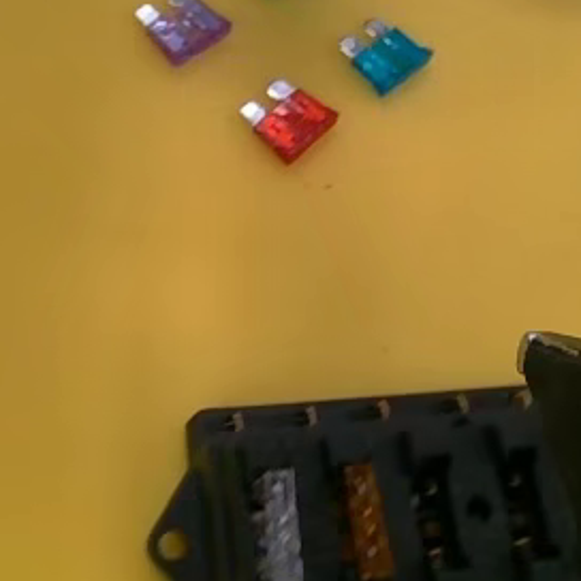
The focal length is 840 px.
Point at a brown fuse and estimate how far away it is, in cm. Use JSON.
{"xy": [359, 477], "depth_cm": 15.2}
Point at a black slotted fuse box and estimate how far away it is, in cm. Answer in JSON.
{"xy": [359, 530], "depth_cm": 14.9}
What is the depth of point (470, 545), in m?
0.149
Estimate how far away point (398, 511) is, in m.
0.152
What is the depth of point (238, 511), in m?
0.152
